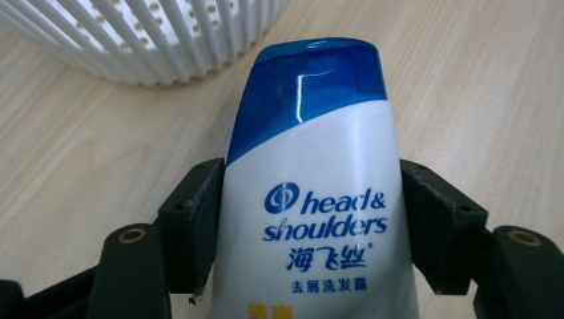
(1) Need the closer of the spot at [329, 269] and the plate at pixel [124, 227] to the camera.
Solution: No plate in view, so I can't say.
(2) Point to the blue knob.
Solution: This image doesn't seem to have a blue knob in it.
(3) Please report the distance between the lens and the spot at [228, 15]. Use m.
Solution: 0.096 m
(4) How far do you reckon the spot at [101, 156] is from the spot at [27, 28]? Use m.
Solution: 0.050 m
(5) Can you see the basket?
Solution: yes
